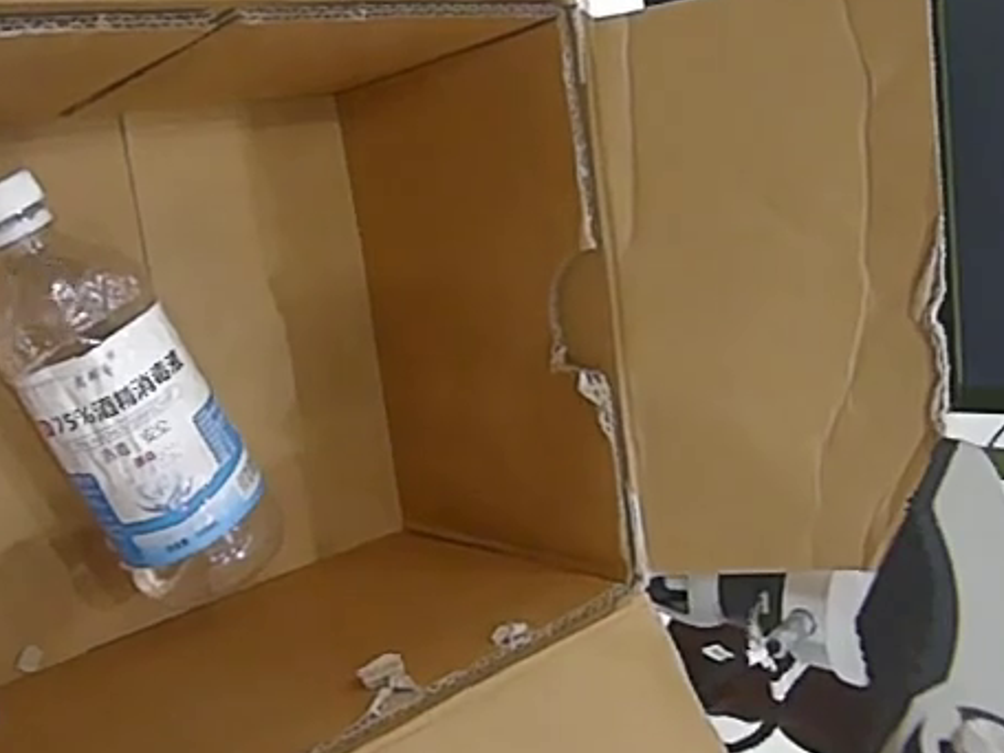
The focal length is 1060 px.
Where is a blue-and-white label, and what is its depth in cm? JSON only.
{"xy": [128, 417], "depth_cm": 34.1}
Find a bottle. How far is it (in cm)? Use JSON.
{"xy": [78, 337], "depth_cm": 34.1}
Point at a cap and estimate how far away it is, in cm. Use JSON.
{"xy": [20, 192], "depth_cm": 34.4}
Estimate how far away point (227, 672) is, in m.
0.40
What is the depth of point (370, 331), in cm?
53.8
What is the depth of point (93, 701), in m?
0.40
